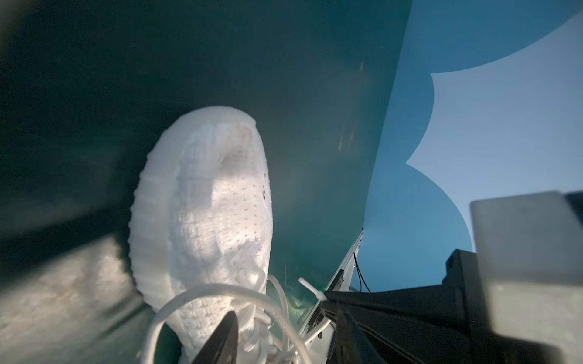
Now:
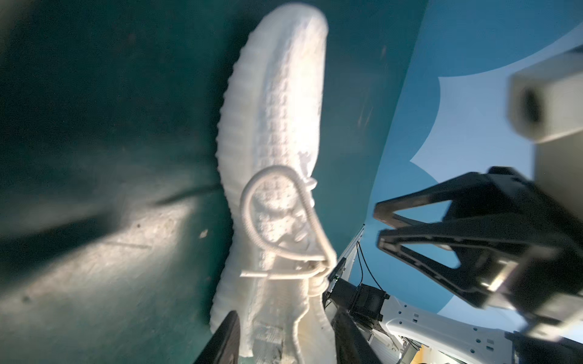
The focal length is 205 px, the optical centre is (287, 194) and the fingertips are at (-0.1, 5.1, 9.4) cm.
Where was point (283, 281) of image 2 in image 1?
out of view
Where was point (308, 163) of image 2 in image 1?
[258, 253]
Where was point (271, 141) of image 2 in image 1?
[187, 263]
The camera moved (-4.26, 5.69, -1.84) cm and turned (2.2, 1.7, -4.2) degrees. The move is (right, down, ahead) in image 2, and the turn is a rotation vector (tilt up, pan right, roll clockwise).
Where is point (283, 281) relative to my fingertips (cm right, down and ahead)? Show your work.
Match in image 1: out of view, so can't triangulate
Estimated depth: about 13.7 cm
Right of the camera: about -0.3 cm
Down from the camera: about 5.4 cm
Offset = (right, down, depth) - fingertips = (-0.3, 5.4, 13.7) - (-0.1, 5.1, 9.4) = (-0.2, 0.3, 4.3) cm
Between the fingers? no
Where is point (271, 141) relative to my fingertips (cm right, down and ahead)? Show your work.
Match in image 1: (187, 263)
Lens distortion: small
Without the rotation = (187, 263) rotated by (-2.2, -1.7, 4.2) degrees = (173, 265)
Disparity in y = 265 - 141 = 124 px
Pixels from centre = 265 - 194 = 71 px
Depth = (focal length * move down - pixels from centre * move ahead) / disparity = (205 * 5.69 - 71 * (-1.84)) / 124 = (1166.45 - (-130.64)) / 124 = 1297.09 / 124 = 10.5 cm
Right of the camera: about -0.8 cm
Down from the camera: about -2.5 cm
Offset = (right, down, depth) - fingertips = (-0.8, -2.5, 10.5) - (-0.1, 5.1, 9.4) = (-0.7, -7.6, 1.1) cm
Between the fingers? no
